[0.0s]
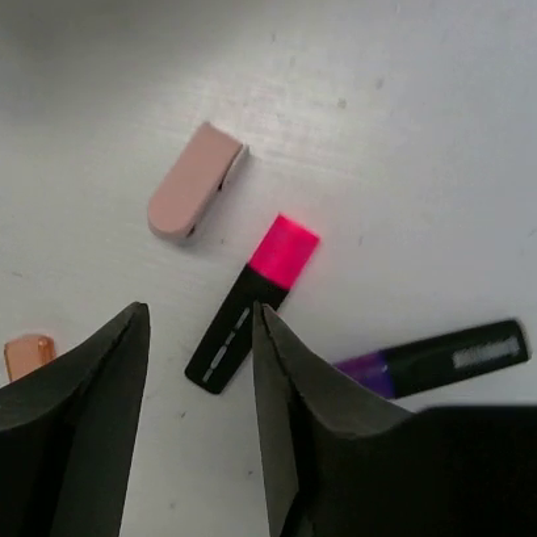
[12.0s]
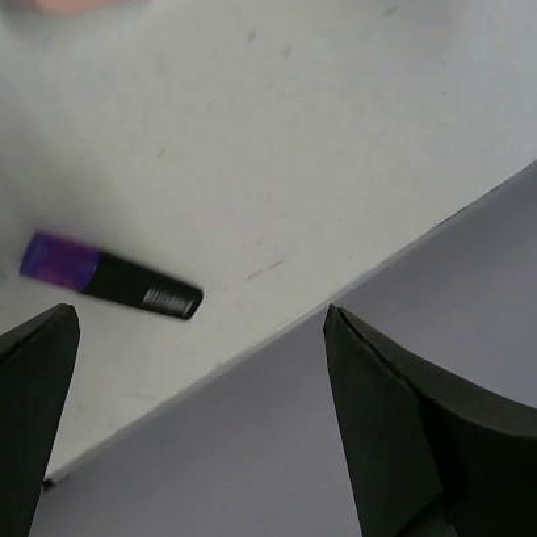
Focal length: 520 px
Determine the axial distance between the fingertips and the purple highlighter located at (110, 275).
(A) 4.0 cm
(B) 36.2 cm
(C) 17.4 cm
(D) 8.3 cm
D
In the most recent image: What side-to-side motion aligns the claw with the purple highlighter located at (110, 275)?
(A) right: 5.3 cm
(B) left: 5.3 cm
B
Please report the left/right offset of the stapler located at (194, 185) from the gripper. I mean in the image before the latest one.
Left: 0.7 cm
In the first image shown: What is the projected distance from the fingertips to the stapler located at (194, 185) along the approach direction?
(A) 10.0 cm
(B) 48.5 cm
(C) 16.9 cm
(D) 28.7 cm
A
